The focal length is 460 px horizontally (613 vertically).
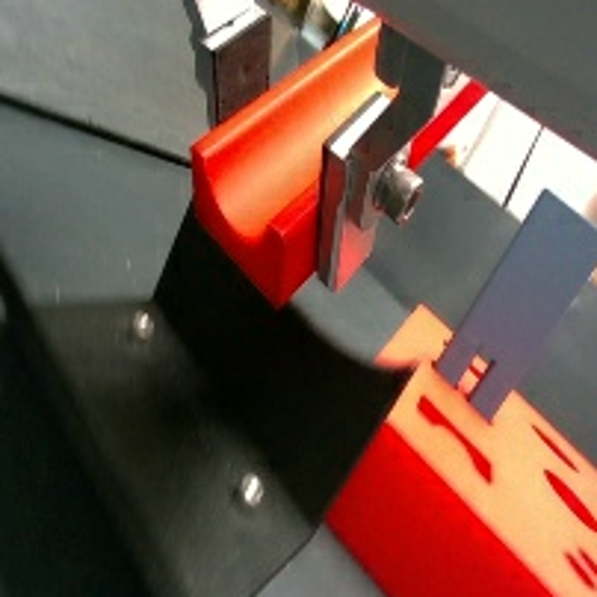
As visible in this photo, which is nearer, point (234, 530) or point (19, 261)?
point (234, 530)

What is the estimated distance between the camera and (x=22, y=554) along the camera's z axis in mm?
121

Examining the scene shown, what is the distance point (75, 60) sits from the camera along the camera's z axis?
343 millimetres

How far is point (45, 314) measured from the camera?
0.582 feet

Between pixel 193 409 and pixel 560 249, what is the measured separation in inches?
8.15

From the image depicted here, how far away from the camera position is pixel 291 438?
0.648 feet

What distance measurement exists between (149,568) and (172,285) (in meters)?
0.141

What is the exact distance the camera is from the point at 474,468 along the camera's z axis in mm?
217

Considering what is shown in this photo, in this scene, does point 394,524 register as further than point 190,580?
Yes

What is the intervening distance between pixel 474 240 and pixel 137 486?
51.4 cm

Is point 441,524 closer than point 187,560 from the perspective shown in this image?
No

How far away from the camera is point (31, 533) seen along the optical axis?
0.413 ft

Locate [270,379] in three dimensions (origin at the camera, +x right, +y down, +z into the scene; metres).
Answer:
(-0.013, 0.027, 0.202)

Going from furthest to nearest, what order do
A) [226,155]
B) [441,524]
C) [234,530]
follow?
[441,524]
[234,530]
[226,155]

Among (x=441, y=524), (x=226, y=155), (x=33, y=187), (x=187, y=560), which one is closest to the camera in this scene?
(x=226, y=155)

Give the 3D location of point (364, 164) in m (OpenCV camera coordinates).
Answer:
(0.015, -0.024, 0.109)

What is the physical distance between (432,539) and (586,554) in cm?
9.3

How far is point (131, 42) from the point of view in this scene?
39.7 cm

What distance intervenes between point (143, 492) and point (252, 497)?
0.042 m

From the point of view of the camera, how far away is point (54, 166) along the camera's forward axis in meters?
0.282

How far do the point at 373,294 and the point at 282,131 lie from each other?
0.437 meters

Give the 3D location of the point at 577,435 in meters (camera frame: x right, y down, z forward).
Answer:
(0.300, 0.111, 0.515)

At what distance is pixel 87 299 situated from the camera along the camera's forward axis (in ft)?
0.657
